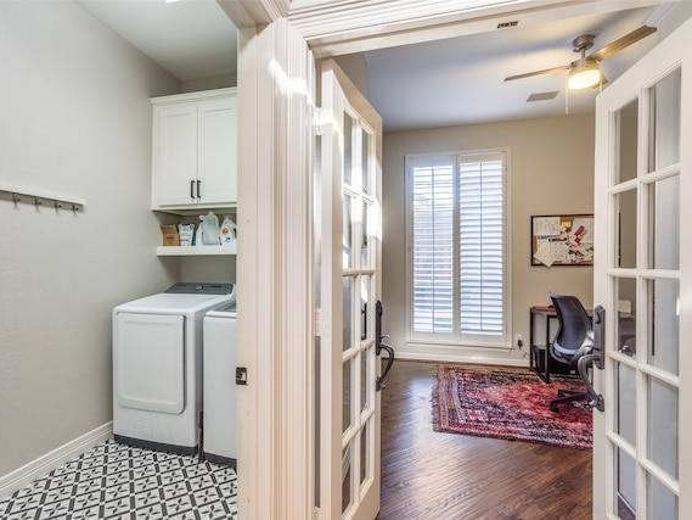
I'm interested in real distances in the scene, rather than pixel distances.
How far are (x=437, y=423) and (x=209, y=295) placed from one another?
202 cm

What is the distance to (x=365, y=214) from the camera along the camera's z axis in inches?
67.2

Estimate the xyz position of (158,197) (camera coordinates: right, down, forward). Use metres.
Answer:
(-1.50, -0.50, 2.91)

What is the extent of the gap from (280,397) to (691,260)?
4.17 feet

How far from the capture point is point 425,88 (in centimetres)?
346

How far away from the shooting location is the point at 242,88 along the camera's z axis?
114 centimetres

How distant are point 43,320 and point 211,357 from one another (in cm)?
98

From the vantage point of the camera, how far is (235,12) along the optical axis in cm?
106

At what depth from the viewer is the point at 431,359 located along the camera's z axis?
463 centimetres

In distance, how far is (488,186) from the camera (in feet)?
14.7

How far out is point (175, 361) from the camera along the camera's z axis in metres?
2.31

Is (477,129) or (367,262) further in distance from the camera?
(477,129)

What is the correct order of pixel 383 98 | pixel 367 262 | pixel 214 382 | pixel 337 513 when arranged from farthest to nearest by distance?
pixel 383 98 → pixel 214 382 → pixel 367 262 → pixel 337 513

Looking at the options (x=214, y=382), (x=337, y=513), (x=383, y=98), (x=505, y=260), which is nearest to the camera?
(x=337, y=513)

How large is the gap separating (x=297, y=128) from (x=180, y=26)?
2.01 metres

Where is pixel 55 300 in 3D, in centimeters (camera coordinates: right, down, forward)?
(-177, 24, 219)

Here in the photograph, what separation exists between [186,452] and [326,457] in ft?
5.14

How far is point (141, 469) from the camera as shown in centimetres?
219

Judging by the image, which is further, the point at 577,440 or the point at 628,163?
the point at 577,440

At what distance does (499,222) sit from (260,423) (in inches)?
158

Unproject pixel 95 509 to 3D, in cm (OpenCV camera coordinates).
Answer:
(-126, 125, 182)

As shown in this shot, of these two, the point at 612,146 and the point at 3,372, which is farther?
the point at 3,372

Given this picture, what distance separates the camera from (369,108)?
66.5 inches
